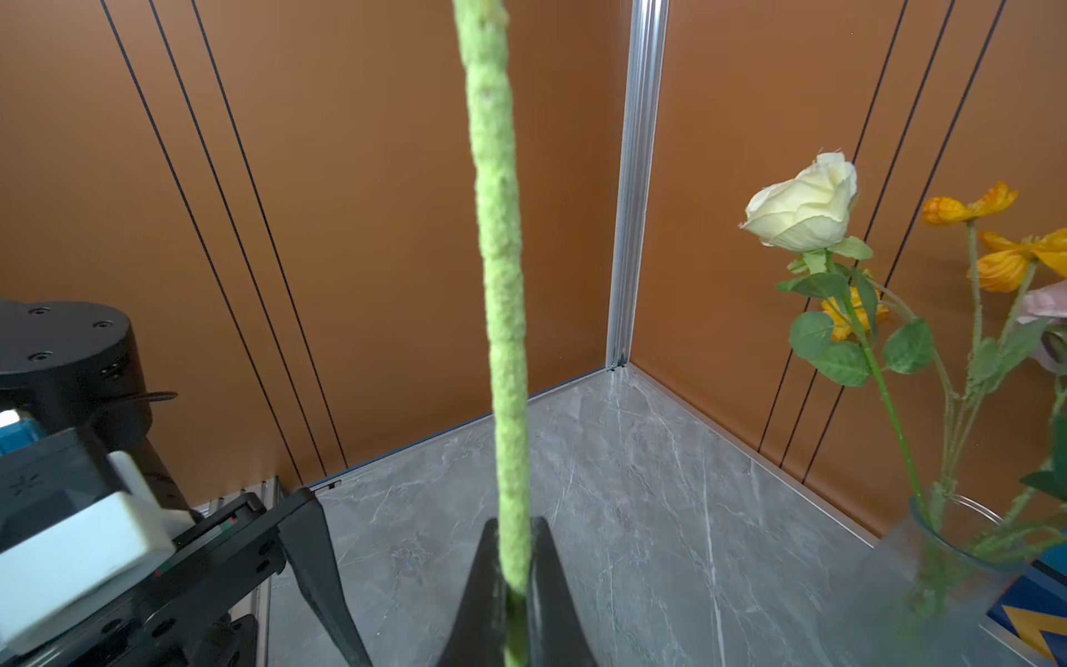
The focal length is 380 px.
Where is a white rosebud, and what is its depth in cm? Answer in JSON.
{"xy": [798, 212], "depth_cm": 26.7}
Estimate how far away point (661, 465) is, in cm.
61.4
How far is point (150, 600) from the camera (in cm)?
15.0
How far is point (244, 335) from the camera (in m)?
0.53
